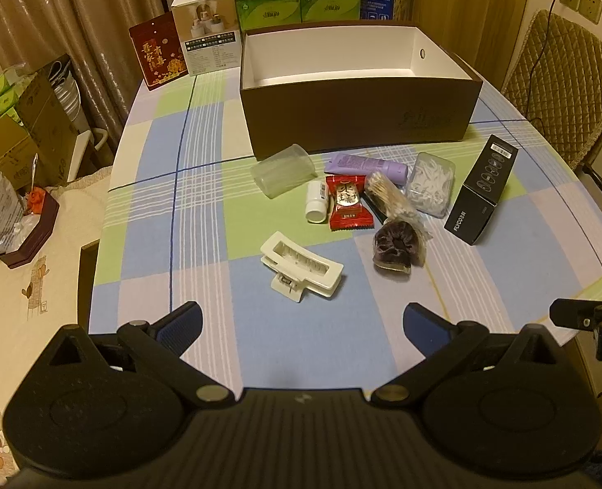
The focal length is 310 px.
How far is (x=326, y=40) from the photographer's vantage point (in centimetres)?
44.5

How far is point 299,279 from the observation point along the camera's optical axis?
0.923 ft

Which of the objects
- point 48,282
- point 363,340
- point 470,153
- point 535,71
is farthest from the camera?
point 535,71

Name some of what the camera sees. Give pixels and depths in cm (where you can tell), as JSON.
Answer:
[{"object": "red candy packet", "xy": [348, 209], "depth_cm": 32.8}, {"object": "white hair clip", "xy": [302, 270], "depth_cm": 28.9}, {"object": "clear cup", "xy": [284, 169]}, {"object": "black carton", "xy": [482, 189], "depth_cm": 27.2}, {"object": "white bottle", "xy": [317, 202], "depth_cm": 33.1}, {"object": "purple tube", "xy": [365, 167], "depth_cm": 35.7}]

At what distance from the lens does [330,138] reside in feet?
1.237

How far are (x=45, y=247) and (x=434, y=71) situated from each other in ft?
3.255

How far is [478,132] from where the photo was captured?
0.416m

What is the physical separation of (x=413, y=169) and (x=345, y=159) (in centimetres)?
8.8

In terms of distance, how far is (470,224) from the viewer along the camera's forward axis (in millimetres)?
298

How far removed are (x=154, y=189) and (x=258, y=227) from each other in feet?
0.551

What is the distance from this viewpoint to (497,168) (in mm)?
286

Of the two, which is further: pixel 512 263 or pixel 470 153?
pixel 470 153

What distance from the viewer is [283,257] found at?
311mm

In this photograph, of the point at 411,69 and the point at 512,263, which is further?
the point at 411,69

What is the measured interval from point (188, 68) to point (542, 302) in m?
0.711

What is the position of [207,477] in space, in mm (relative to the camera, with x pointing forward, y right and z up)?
(38, -16, -39)

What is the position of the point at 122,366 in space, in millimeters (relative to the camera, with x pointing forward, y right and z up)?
(81, -57, -39)

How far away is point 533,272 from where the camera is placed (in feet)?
0.943
